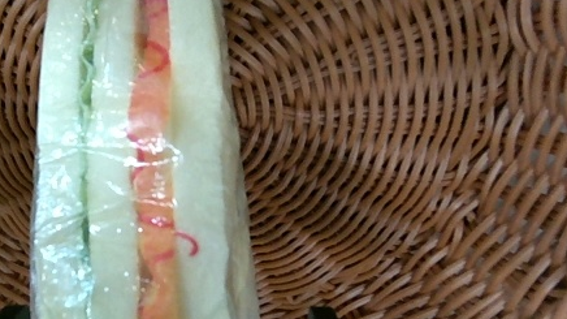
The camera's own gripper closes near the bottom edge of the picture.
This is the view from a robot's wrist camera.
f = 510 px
Q: Am I, at my fingertips, closer than 21 centimeters to the woven wicker basket @ x=415, y=97?
A) Yes
B) No
A: A
